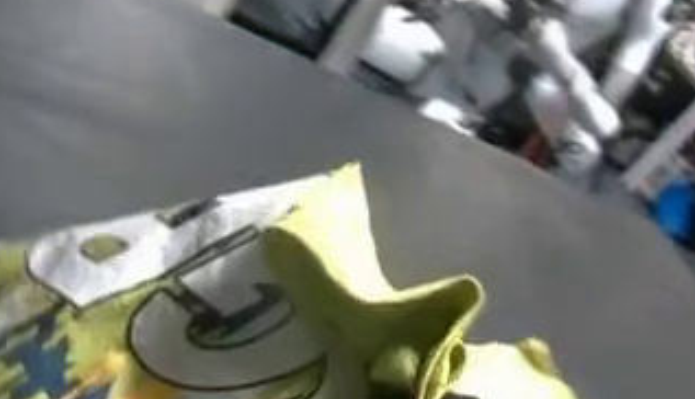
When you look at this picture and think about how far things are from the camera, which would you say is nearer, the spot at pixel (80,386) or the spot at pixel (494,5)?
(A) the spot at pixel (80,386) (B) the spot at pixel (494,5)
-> (A)
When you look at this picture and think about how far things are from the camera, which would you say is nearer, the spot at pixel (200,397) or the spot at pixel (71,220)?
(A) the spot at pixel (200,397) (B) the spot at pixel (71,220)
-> (A)
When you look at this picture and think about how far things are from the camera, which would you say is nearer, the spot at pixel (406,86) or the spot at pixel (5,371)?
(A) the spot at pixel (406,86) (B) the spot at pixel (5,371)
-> (B)
